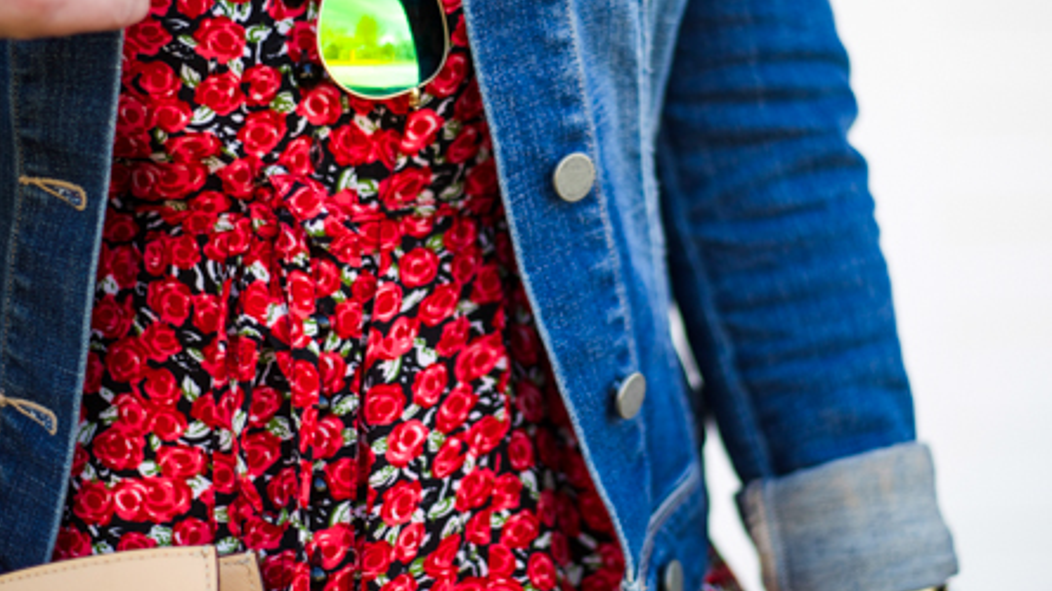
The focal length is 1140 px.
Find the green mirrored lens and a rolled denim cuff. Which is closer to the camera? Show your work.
Green mirrored lens: pixel (381, 20), depth ≈ 40.2 cm
Rolled denim cuff: pixel (849, 530), depth ≈ 50.9 cm
Comparison: 40.2 < 50.9
Closer to the camera: green mirrored lens
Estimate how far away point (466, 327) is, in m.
0.447
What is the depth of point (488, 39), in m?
0.420
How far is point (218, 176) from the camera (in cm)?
40.6
